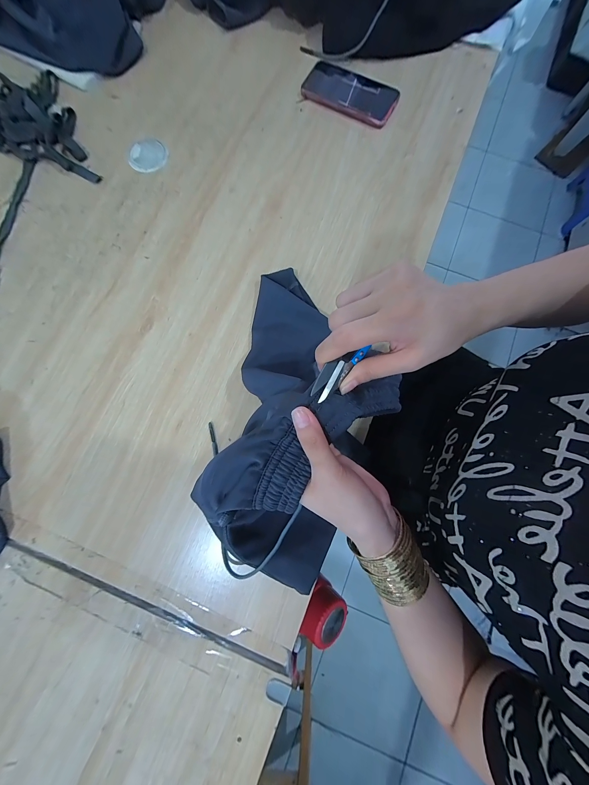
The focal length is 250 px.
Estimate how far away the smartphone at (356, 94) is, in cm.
44.6
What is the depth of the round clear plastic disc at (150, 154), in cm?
42.8
